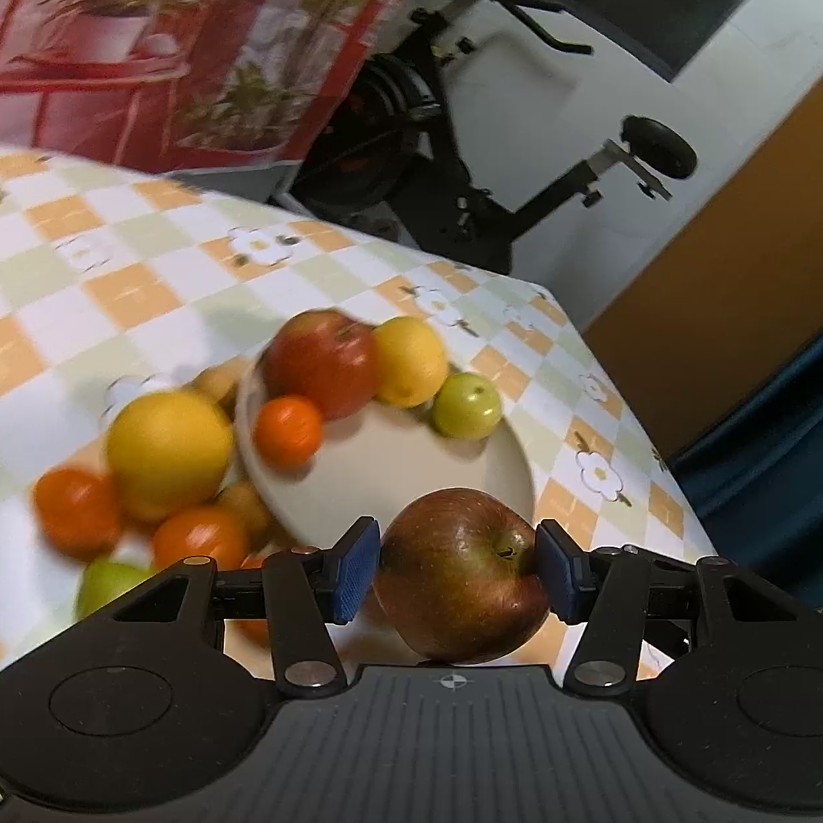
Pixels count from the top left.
Question: how far is the small green fruit located at column 468, row 405 from the exercise bike located at column 459, row 170 in real life
Report lengths in cm.
Answer: 87.3 cm

Question: How far is the large yellow citrus located at column 167, row 453 to the green apple located at column 107, row 584, in cm?
Answer: 6.0 cm

Question: width check, the small green fruit located at column 468, row 405 vs 3.1 cm: is it wider
Yes or no?
Answer: yes

Question: The yellow fruit located at column 409, row 361 or the exercise bike, farther from camera?
Answer: the exercise bike

Question: What is the direct line distance between the desk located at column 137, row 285 and the big dark red apple located at column 462, row 574, in cm?
Answer: 28.4 cm

